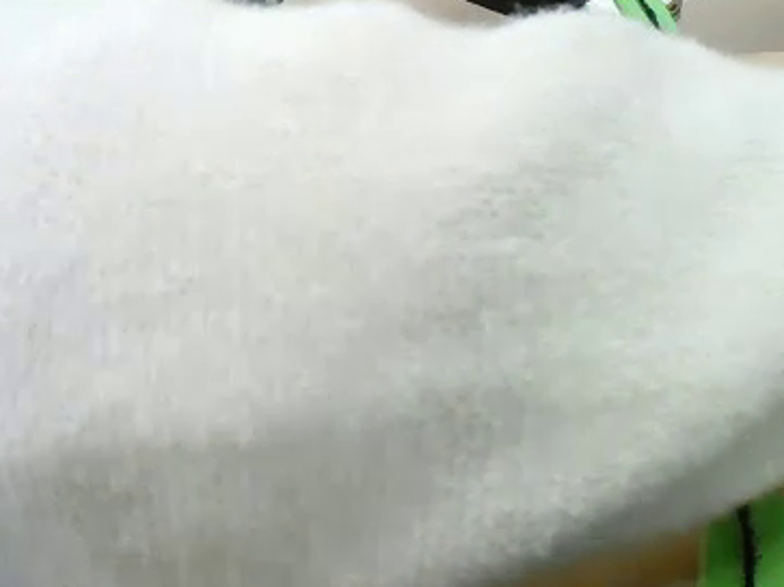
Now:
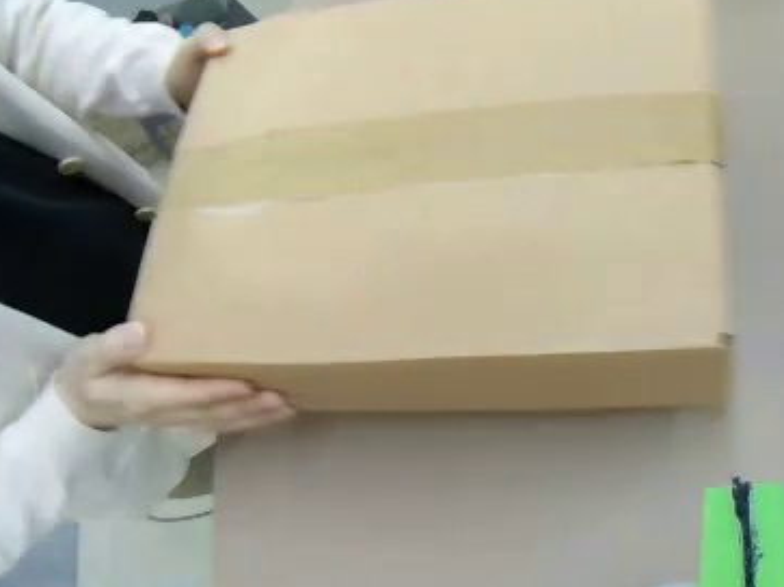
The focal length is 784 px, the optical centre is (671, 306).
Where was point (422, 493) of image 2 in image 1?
out of view
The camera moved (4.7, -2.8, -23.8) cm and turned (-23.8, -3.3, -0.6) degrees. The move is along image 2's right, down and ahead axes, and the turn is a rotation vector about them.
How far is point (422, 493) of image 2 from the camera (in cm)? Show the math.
In image 1: out of view, so can't triangulate
Depth: about 48.8 cm
